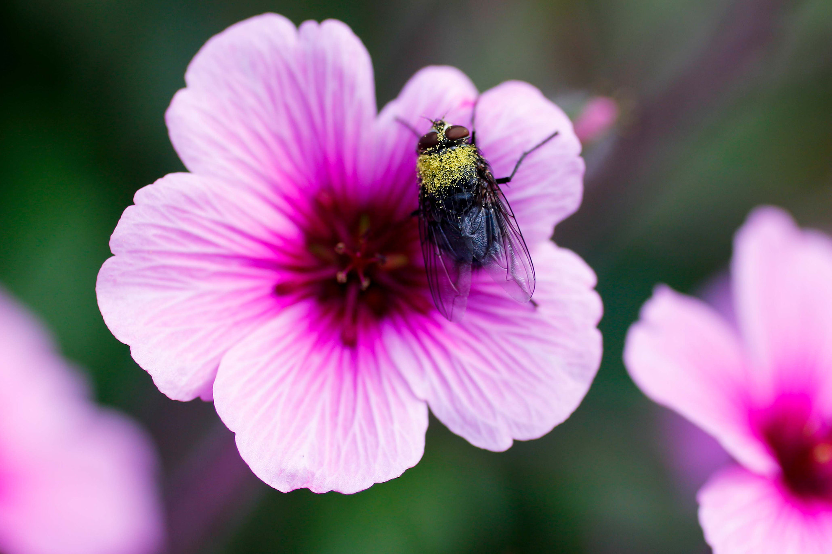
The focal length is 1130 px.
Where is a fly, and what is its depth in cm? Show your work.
Pixel: (468, 220)
Edge pixels: (443, 120), (464, 311)
Apparent size = sqrt((464 - 443)^2 + (311 - 120)^2) = 192 px
Actual size: about 1.1 cm
Distance from the camera = focal length * actual size / apparent size = 1130 * 1.1 / 192 = 6.5 cm
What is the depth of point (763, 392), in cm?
7.0
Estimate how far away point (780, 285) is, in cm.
7.2
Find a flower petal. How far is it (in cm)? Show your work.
Pixel: (191, 277)
Edge pixels: (156, 383), (222, 185)
Apparent size = sqrt((222 - 156)^2 + (383 - 185)^2) = 209 px
Actual size: about 1.1 cm
Distance from the camera = focal length * actual size / apparent size = 1130 * 1.1 / 209 = 5.9 cm
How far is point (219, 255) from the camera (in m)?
0.060
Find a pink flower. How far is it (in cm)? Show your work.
Pixel: (284, 263)
Edge pixels: (168, 126), (567, 413)
Apparent size = sqrt((567 - 168)^2 + (413 - 126)^2) = 491 px
Actual size: about 2.6 cm
Distance from the camera = focal length * actual size / apparent size = 1130 * 2.6 / 491 = 6.0 cm
